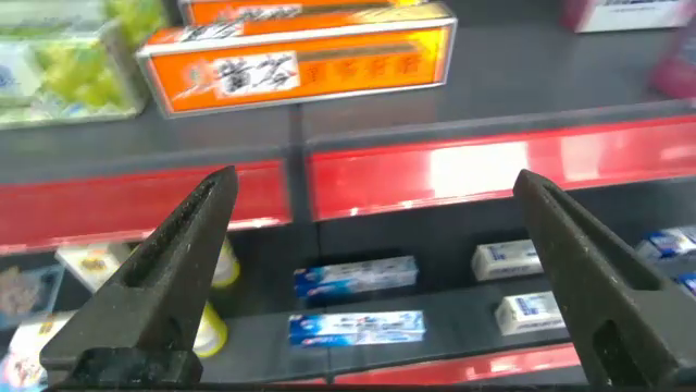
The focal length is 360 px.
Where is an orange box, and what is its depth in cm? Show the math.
Pixel: (262, 63)
Endpoints: (147, 75), (453, 41)
Apparent span = √((453 - 147)² + (75 - 41)²) = 308 px
Actual span ≈ 19.4 cm
Distance = focal length · actual span / apparent span = 360 · 19.4 / 308 = 22.7 cm
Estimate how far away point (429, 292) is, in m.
0.616
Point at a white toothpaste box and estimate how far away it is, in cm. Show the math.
Pixel: (527, 314)
Endpoints: (526, 294), (531, 331)
Apparent span = √((531 - 526)² + (331 - 294)²) = 37 px
Actual span ≈ 5.7 cm
Distance = focal length · actual span / apparent span = 360 · 5.7 / 37 = 55.5 cm
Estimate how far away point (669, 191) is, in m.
0.737
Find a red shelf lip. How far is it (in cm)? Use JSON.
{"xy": [375, 180], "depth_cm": 22.3}
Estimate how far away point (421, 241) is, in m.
0.688
